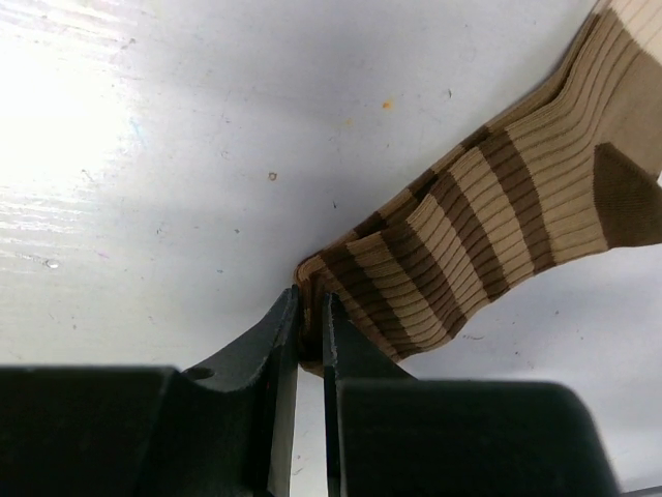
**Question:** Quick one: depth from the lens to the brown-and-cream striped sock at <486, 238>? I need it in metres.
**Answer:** 0.164

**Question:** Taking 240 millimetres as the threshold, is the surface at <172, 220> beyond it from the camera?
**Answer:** No

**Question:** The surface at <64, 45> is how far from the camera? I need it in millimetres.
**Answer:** 99

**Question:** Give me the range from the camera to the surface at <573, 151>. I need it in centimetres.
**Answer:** 15.4

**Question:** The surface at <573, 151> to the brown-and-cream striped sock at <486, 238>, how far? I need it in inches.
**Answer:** 1.8

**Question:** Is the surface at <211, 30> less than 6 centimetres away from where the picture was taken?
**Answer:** No

